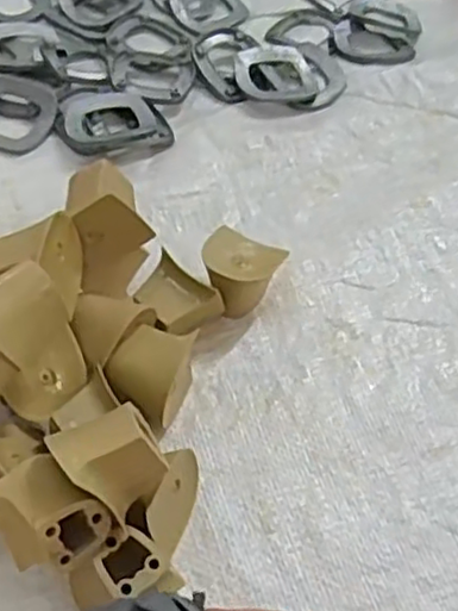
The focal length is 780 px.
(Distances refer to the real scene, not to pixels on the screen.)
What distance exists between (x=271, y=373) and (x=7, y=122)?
0.275 meters

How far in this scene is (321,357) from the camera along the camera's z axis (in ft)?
1.467

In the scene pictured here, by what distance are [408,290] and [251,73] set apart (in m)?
0.223

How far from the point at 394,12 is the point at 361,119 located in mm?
149

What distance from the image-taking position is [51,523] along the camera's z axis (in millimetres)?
310

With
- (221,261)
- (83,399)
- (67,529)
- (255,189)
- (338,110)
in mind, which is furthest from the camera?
(338,110)

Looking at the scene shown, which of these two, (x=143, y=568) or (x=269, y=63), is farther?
(x=269, y=63)

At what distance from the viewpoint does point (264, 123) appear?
573 millimetres

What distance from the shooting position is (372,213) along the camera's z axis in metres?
0.522

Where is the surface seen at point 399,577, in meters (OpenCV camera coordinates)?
(0.081, 0.129, 0.366)

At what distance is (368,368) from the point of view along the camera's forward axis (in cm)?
44.4

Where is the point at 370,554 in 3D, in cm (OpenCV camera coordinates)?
(6.8, 12.0, 37.3)

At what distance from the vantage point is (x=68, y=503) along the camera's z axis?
0.317 metres

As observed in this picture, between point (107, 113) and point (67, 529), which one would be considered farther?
point (107, 113)

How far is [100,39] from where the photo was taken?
2.054 feet

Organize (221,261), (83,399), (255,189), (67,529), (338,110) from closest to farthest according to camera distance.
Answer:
(67,529), (83,399), (221,261), (255,189), (338,110)

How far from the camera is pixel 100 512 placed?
323mm

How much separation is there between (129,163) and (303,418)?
22.6 cm

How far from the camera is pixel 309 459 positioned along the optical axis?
40.4 centimetres

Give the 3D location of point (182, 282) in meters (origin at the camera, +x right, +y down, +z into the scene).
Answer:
(-0.026, -0.012, 0.432)

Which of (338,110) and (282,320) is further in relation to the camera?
(338,110)

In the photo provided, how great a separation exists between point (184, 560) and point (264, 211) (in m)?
0.244

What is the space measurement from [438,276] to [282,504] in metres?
0.189
